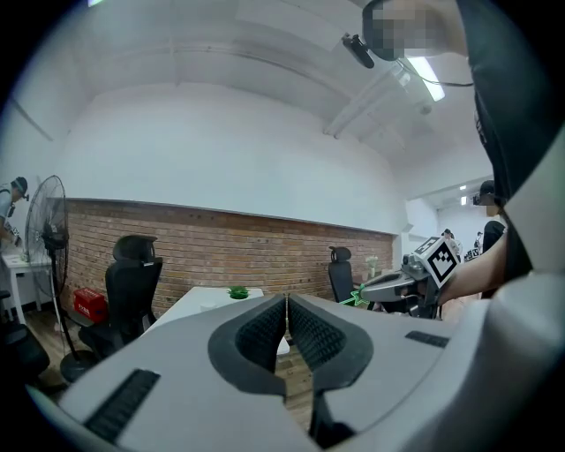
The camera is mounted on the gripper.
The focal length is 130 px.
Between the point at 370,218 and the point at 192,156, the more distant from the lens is the point at 370,218.
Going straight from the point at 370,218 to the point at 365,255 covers 0.57 m.
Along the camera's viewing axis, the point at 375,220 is 1.82 m out.
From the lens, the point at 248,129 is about 1.23 m away.
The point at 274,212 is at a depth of 1.22 m.
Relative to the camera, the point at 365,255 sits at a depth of 1.84 m.
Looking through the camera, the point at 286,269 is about 1.33 m away.
